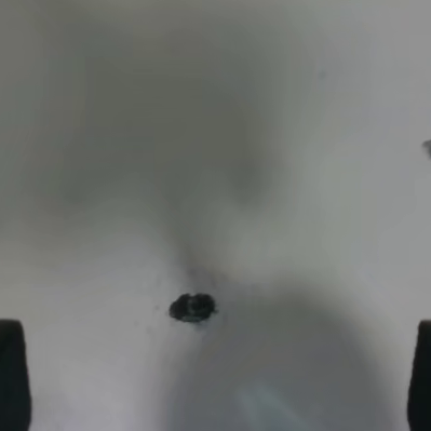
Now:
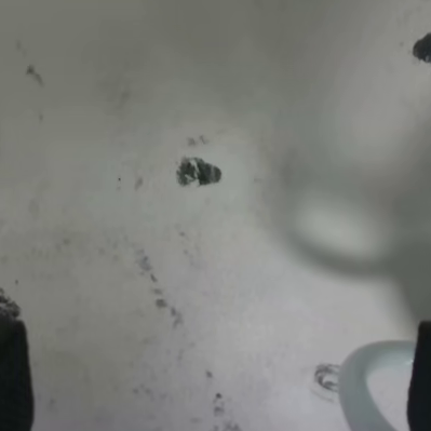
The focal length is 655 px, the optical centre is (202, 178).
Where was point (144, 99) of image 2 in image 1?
out of view
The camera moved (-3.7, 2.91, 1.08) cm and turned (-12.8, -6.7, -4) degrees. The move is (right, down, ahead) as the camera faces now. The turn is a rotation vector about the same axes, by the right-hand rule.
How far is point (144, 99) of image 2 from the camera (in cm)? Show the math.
Match in image 1: out of view, so can't triangulate
Depth by eye ≈ 17.2 cm
